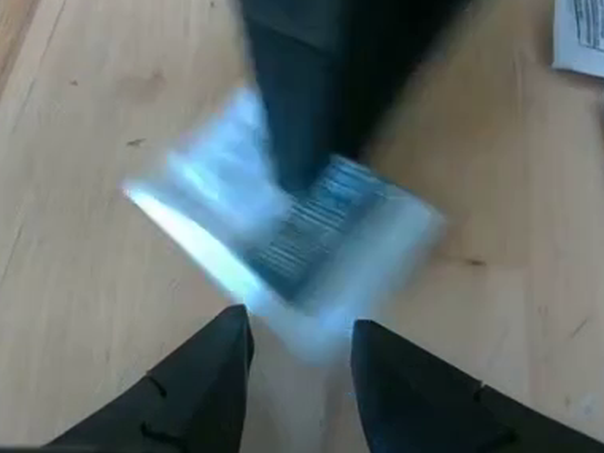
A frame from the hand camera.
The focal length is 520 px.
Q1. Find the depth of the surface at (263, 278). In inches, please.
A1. About 4 inches

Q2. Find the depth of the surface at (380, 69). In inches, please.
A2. About 4 inches

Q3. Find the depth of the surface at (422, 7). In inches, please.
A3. About 4 inches

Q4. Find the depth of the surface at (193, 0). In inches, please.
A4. About 5 inches

